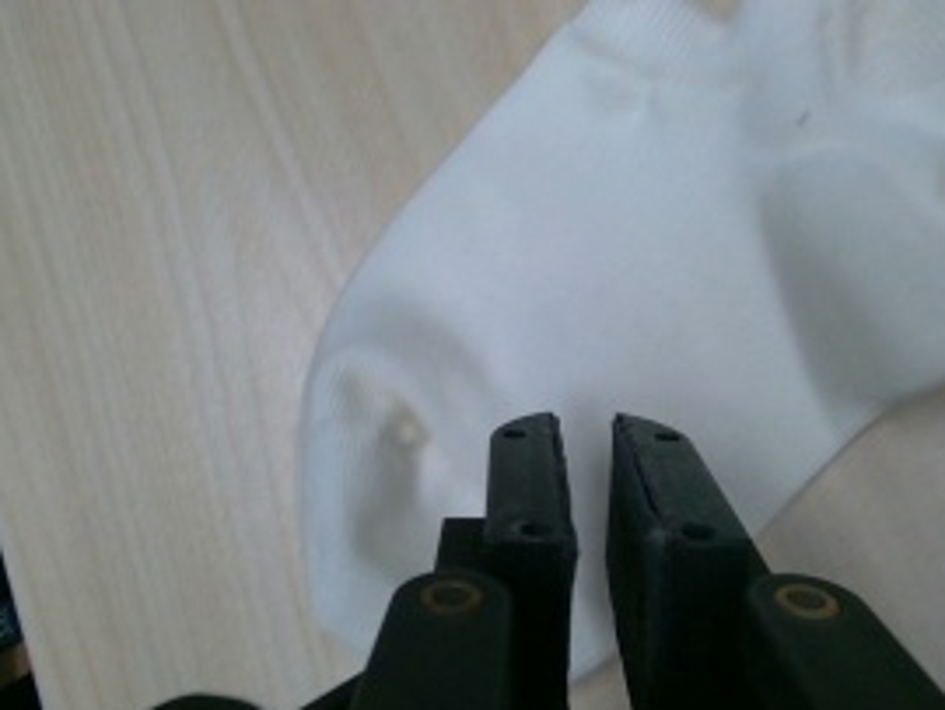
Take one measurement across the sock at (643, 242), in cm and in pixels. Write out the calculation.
Real size: about 8.8 cm
Edge pixels: (522, 73), (811, 477)
Size in pixels = sqrt((811 - 522)^2 + (477 - 73)^2) = 497 px
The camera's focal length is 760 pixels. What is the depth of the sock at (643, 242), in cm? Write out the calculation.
Distance = focal length * real size / size in pixels = 760 * 8.8 / 497 = 13.5 cm
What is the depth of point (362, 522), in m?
0.14
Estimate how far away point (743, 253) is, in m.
0.13
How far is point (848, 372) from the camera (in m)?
0.12
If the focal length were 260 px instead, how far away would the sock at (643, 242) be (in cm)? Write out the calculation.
Distance = focal length * real size / size in pixels = 260 * 8.8 / 497 = 4.6 cm
